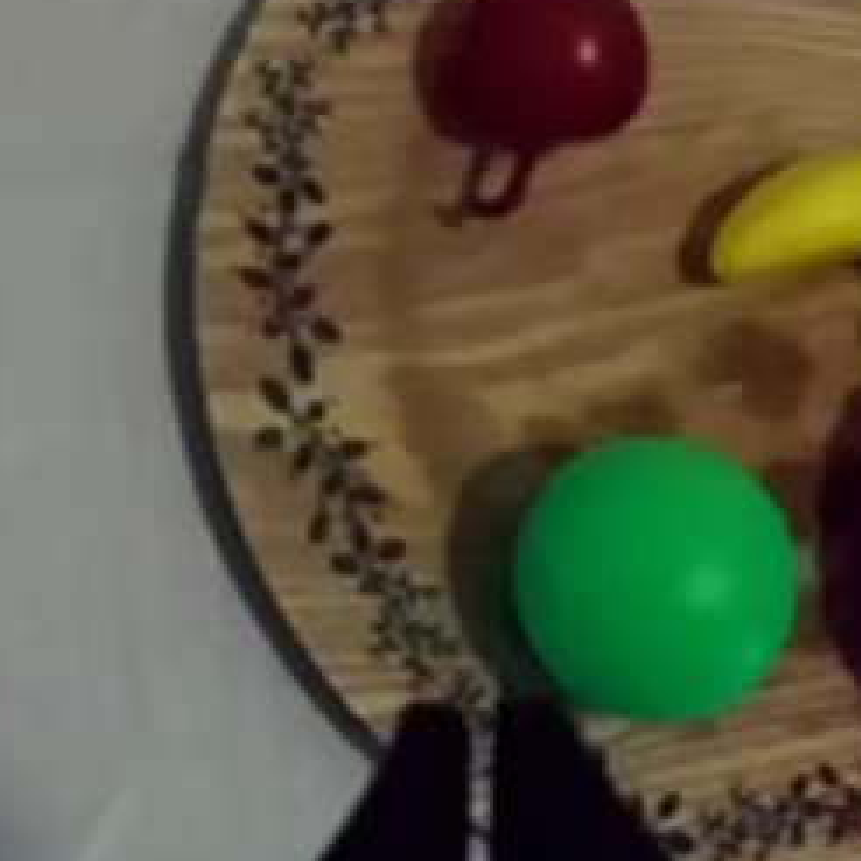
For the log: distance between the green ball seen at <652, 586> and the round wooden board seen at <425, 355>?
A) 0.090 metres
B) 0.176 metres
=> A
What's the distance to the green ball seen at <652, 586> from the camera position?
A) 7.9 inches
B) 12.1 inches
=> B
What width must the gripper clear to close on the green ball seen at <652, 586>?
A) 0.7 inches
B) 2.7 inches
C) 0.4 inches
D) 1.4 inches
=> B
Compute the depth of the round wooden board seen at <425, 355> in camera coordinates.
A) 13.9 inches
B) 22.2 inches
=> A
